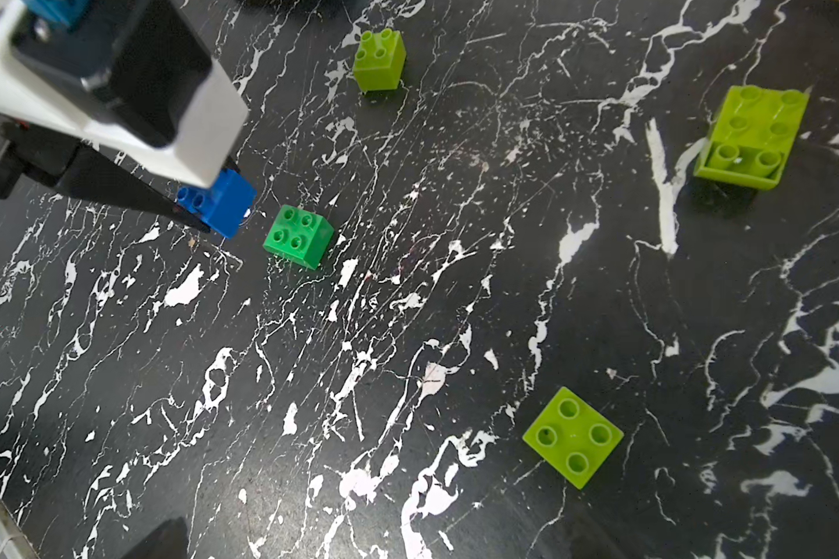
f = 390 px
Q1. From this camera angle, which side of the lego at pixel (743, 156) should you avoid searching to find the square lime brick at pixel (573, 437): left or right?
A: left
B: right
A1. B

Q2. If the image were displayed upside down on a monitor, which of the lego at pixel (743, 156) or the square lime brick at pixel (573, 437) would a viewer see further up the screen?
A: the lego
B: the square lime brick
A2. B

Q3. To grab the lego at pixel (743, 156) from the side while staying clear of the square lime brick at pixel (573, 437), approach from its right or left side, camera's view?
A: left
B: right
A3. B

